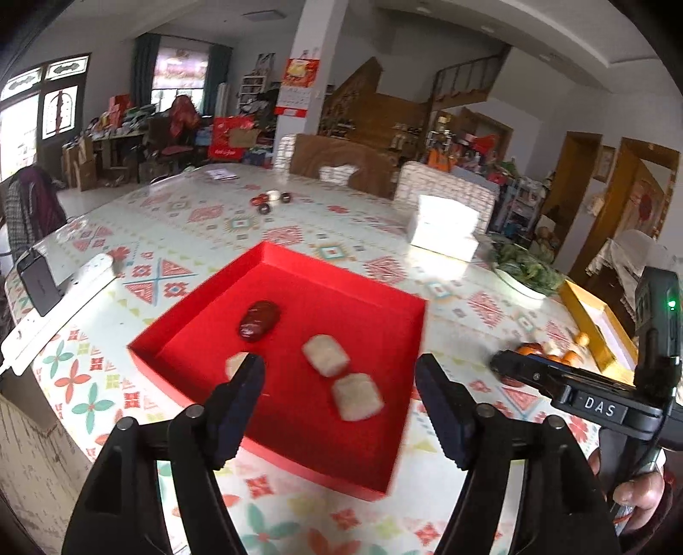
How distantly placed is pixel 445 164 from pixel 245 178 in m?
2.414

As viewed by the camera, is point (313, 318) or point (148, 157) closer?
point (313, 318)

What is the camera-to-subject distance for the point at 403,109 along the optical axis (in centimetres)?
342.3

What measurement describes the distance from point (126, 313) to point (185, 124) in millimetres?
3564

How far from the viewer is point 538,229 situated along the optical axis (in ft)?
9.881

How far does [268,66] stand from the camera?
4.285 metres

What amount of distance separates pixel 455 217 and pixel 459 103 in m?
4.677

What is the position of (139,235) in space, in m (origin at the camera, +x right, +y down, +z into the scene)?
(-0.361, -0.095, 0.362)

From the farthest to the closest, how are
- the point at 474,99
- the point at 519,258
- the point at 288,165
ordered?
the point at 474,99 > the point at 288,165 > the point at 519,258

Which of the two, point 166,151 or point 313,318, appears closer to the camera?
point 313,318

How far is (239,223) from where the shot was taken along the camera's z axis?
45.3 cm

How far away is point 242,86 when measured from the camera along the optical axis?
466.6cm

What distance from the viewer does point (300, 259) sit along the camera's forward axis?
341 mm

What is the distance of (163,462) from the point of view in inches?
5.22

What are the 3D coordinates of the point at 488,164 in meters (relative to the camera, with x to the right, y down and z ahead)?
(1.701, -1.426, 2.439)

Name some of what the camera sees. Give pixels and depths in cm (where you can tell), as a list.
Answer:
- red tray [397,431]: 18.3 cm
- white tissue box [444,232]: 49.2 cm
- white power strip [58,310]
- dark red date [259,319]: 24.5 cm
- yellow box [595,331]

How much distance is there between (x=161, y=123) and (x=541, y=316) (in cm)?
389.1

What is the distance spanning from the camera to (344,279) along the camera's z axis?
33.3 centimetres
